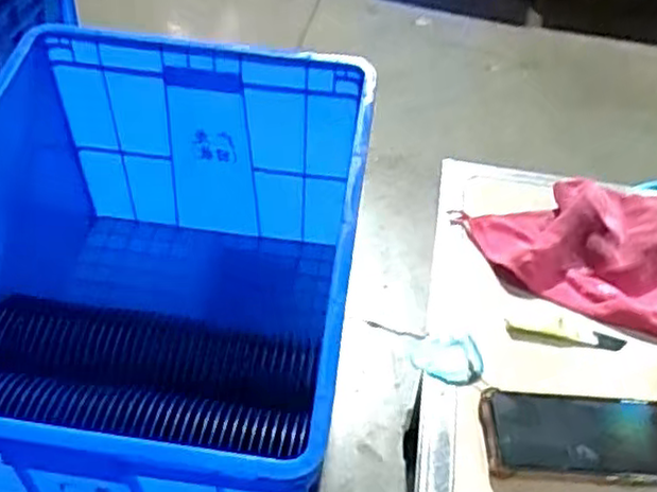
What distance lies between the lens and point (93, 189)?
128.4 cm

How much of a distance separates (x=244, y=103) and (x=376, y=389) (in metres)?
0.506

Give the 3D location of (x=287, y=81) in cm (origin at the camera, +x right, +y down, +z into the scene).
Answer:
(-5.7, -22.7, 102.9)

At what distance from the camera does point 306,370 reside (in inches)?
38.34

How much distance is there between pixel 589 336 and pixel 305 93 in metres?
0.539

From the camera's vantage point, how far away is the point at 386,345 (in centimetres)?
131.3

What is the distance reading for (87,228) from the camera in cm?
128.6

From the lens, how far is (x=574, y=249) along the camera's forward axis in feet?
2.438

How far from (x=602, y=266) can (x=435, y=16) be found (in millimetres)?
1882

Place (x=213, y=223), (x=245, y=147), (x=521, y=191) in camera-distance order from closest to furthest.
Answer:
(x=521, y=191)
(x=245, y=147)
(x=213, y=223)

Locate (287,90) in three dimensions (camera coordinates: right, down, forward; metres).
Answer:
(-0.058, -0.217, 1.045)

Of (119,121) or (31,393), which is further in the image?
(119,121)

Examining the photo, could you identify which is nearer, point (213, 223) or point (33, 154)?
point (33, 154)

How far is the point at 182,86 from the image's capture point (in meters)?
1.075

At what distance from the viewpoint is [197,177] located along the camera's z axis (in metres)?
1.210

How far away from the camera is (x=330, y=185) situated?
1179mm

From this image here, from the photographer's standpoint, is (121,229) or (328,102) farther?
(121,229)

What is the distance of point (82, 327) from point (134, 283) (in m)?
0.231

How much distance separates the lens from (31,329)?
1010mm

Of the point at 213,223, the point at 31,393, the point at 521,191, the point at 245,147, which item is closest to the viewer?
the point at 521,191

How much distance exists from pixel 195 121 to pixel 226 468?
599 mm

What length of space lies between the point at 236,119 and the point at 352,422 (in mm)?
501

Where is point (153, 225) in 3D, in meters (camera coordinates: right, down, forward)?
(-0.308, -0.036, 1.309)
